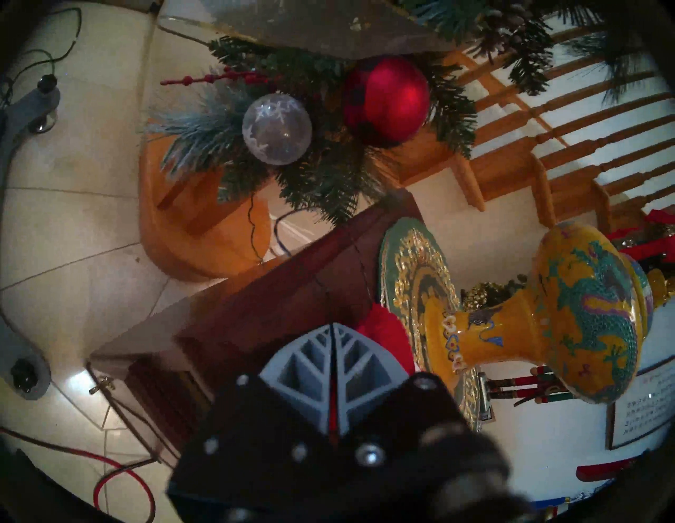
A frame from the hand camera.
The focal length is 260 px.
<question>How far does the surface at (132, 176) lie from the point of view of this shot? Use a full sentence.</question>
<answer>The distance from the camera to the surface at (132, 176) is 26.6 inches.</answer>
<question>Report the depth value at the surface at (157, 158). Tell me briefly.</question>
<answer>The depth of the surface at (157, 158) is 22.8 inches.</answer>
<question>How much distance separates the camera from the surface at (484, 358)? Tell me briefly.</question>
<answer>The depth of the surface at (484, 358) is 8.1 inches.</answer>
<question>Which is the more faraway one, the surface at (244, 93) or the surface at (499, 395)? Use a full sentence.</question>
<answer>Of the two, the surface at (244, 93) and the surface at (499, 395), the farther is the surface at (499, 395).</answer>
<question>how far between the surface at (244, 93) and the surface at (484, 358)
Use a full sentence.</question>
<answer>Measured point to point, the surface at (244, 93) and the surface at (484, 358) are 13.8 inches apart.</answer>
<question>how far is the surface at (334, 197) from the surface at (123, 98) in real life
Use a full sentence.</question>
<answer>The distance of the surface at (123, 98) from the surface at (334, 197) is about 36.2 inches.</answer>
